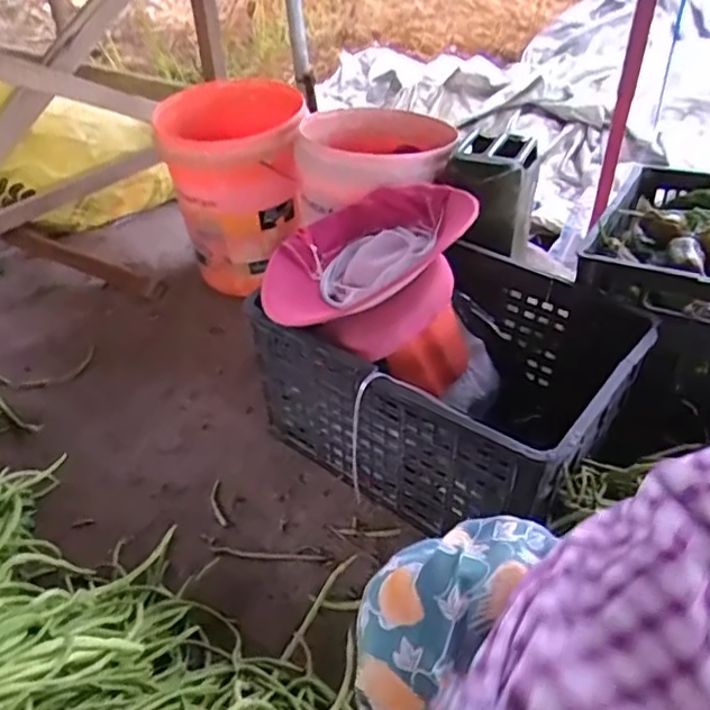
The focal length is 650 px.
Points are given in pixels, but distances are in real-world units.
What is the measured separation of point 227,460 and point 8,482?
1.093 ft

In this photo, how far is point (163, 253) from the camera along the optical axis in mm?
1646

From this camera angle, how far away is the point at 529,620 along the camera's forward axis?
0.851ft

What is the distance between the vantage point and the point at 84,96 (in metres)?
1.392

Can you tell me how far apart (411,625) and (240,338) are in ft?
3.303

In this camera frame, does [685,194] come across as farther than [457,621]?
Yes

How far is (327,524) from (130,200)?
110.4cm

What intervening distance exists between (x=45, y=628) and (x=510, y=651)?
1.904ft

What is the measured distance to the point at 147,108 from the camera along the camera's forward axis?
4.721ft

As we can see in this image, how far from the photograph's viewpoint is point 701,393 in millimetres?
1043

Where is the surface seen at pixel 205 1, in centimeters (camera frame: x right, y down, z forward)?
(-34.5, -81.4, 149.4)

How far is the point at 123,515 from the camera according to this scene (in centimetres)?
101.3

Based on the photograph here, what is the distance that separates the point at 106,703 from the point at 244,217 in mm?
917

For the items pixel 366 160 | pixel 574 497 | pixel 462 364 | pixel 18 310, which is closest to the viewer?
pixel 574 497

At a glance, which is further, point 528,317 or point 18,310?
point 18,310

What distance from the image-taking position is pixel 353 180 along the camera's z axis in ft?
3.818

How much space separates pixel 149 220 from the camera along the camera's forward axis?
1752 millimetres

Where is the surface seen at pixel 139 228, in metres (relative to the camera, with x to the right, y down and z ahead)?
(-0.577, -0.339, 1.741)

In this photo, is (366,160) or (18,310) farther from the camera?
(18,310)

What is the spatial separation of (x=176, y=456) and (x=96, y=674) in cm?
45.7

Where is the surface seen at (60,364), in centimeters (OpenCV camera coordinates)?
(-58.0, 1.9, 127.5)

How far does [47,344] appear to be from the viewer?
1.291 metres

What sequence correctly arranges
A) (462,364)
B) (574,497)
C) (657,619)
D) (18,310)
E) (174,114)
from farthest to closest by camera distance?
1. (18,310)
2. (174,114)
3. (462,364)
4. (574,497)
5. (657,619)
